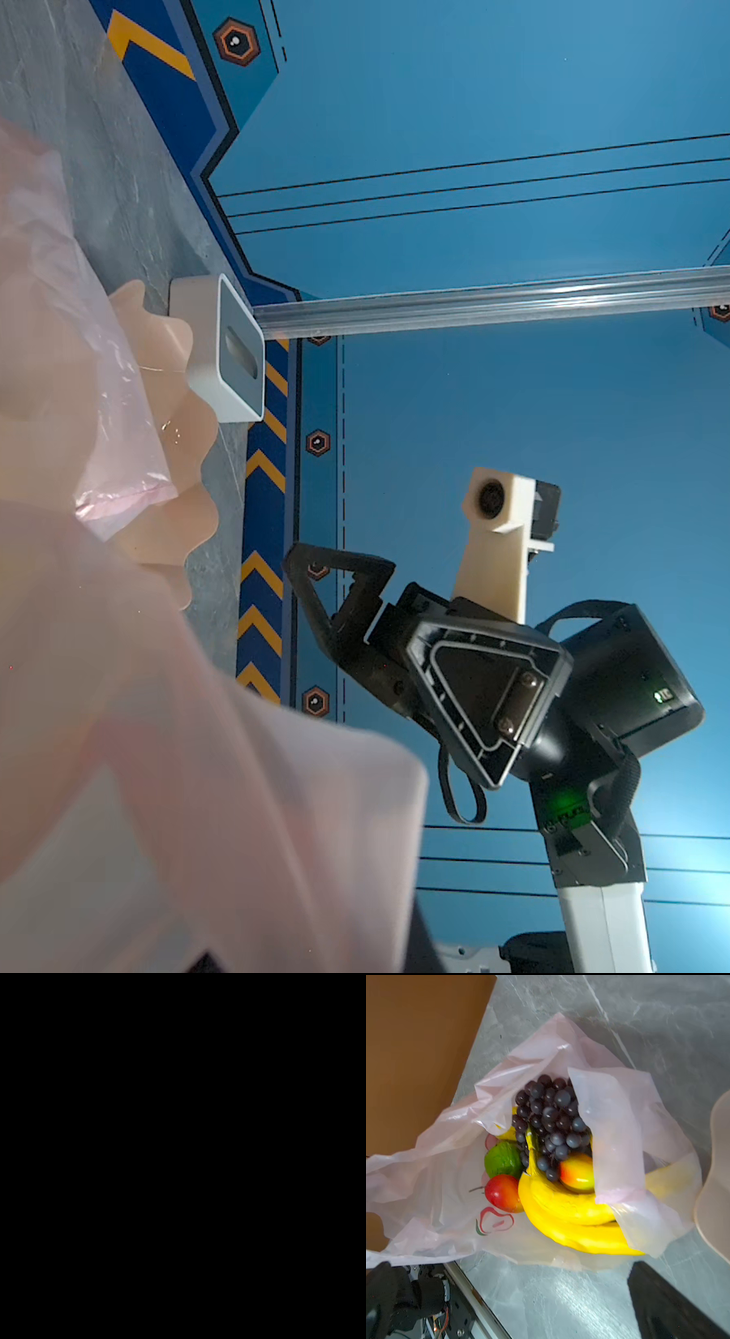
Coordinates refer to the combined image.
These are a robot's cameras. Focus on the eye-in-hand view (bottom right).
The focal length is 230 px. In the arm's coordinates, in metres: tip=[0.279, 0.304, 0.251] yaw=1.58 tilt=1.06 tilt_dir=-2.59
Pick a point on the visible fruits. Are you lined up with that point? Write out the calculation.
Visible fruits: at (549, 1120)
Spot straight below the gripper: (654, 1250)
Offset right in the image ≈ -0.061 m
Offset up in the image ≈ 0.136 m
Image right, in the arm's axes = (cos(yaw), sin(yaw)) = (cos(1.58), sin(1.58)) = (-0.009, 1.000)
Image up, in the arm's axes = (-sin(yaw), cos(yaw)) = (-1.000, -0.009)
Move = offset right × image right + offset up × image up = -0.061 × (-0.009, 1.000) + 0.136 × (-1.000, -0.009) = (-0.135, -0.062) m
Goal = tip + move = (0.279, 0.304) + (-0.135, -0.062) = (0.144, 0.242) m
Distance to move = √((-0.135)² + (-0.062)²) = 0.149 m
Lined up (within 0.02 m)? 0.149 ≥ 0.02, so no
